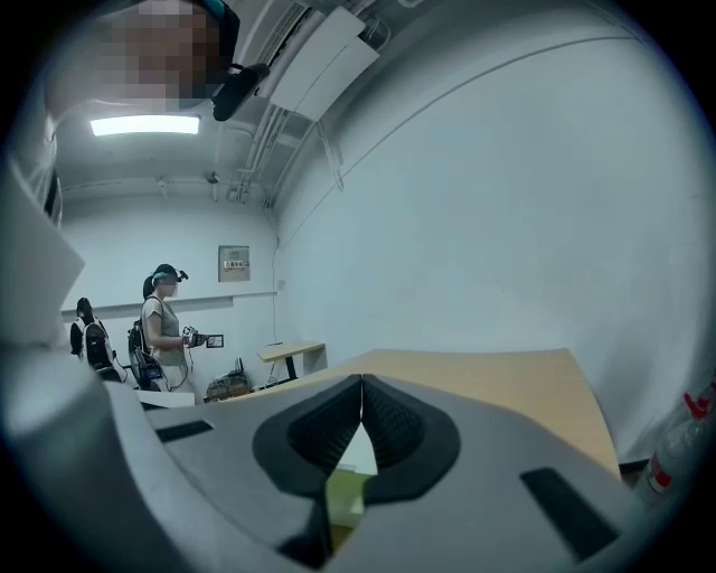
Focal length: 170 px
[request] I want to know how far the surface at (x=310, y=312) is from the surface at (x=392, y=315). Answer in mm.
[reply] Looks like 1097 mm.
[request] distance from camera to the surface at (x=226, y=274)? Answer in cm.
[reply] 201.5 cm or so.
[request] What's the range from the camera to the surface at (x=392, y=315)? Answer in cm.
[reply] 99.6 cm or so.
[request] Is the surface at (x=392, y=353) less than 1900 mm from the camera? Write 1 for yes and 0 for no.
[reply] 1
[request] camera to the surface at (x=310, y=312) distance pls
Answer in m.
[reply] Maybe 1.802 m.
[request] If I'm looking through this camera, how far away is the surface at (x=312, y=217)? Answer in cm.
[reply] Somewhere near 164.4 cm.
